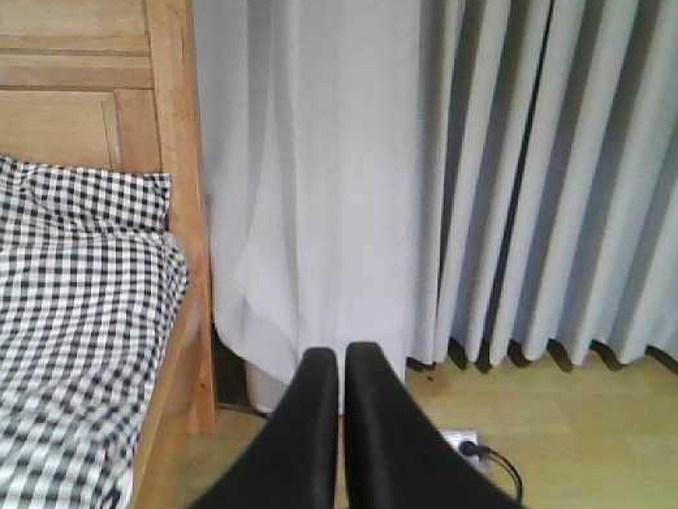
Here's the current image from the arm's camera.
Checking: how far is pixel (246,479) from pixel (668,284), in metres? -> Somewhere around 1.66m.
Estimate how far pixel (20,134) lies from pixel (281,249) in the physical scene. I need it in metres. -> It comes to 0.49m.
Is pixel (39,461) set back farther from the camera than pixel (246,479)? -> yes
Pixel (281,249) and pixel (508,405): how much farther off is the second one, in metres? -> 0.27m, approximately.
how far between pixel (39,461) and pixel (508,405)
I need it in metres. -> About 1.15m.
Let me know the depth of pixel (20,134). I need it in metres. -> Close to 1.06m.
Has pixel (668,284) got more than 3m of space between it and the camera? -> no
please estimate depth for pixel (672,402)
I need it in metres. -> Estimated at 1.55m.
